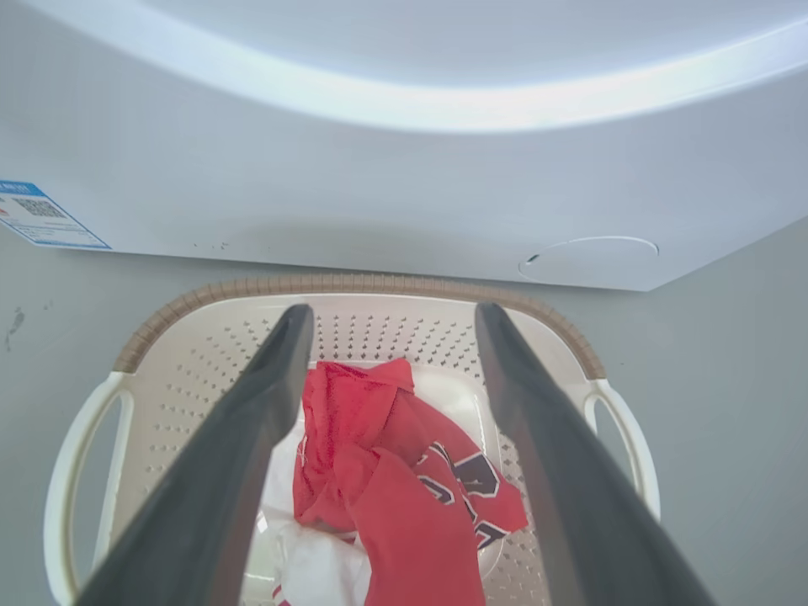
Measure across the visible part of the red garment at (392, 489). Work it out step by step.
Real size: about 13.2 cm
Edge pixels: (344, 531), (462, 430)
Apparent size = sqrt((462 - 344)^2 + (531 - 430)^2) = 155 px
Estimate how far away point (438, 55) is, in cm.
20.0
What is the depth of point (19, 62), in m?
0.184
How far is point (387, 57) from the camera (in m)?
0.201
